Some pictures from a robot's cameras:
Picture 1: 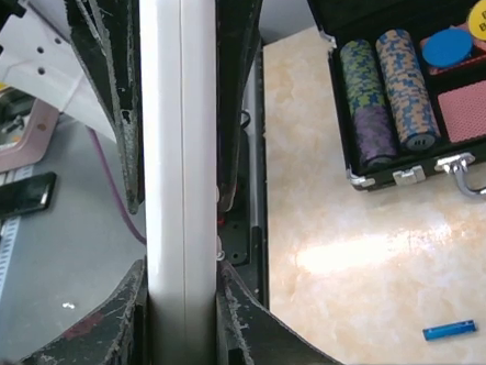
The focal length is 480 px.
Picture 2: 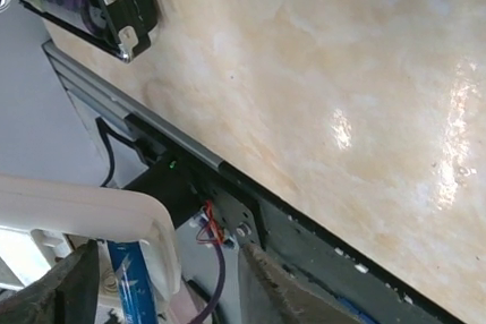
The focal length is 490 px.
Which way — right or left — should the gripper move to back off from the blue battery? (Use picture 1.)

Left.

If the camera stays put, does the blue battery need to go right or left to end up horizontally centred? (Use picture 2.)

Right.

